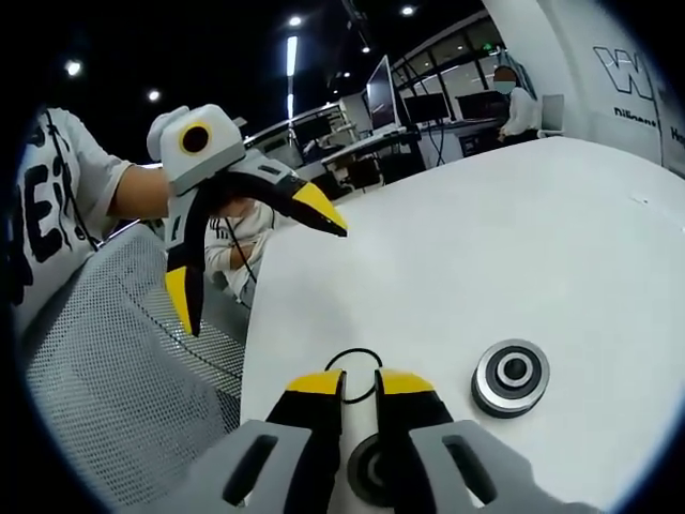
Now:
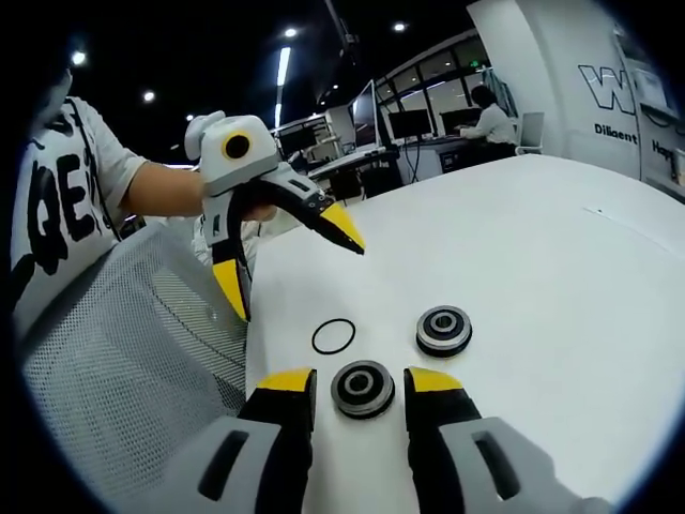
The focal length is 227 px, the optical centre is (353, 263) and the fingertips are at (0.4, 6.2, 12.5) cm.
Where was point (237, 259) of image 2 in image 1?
[189, 266]
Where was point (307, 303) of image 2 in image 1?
[305, 307]
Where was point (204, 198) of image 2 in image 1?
[170, 198]
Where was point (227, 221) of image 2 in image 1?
[186, 222]
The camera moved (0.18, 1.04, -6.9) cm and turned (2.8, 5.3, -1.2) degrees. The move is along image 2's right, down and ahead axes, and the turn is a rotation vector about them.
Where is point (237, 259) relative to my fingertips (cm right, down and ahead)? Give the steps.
Same point in image 1: (189, 266)
Lens distortion: too large to triangulate
Depth ≈ 15.5 cm
Right of the camera ≈ -8.8 cm
Down from the camera ≈ -0.3 cm
Offset = (right, down, depth) − fingertips = (-8.8, -0.3, 15.5) − (0.4, 6.2, 12.5) = (-9.2, -6.5, 3.0) cm
Between the fingers? no
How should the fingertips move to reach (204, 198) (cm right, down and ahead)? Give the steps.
Same point in image 1: (170, 198)
Lens distortion: too large to triangulate
Depth ≈ 18.0 cm
Right of the camera ≈ -14.5 cm
Down from the camera ≈ -6.3 cm
Offset = (right, down, depth) − fingertips = (-14.5, -6.3, 18.0) − (0.4, 6.2, 12.5) = (-14.9, -12.5, 5.5) cm
Between the fingers? no
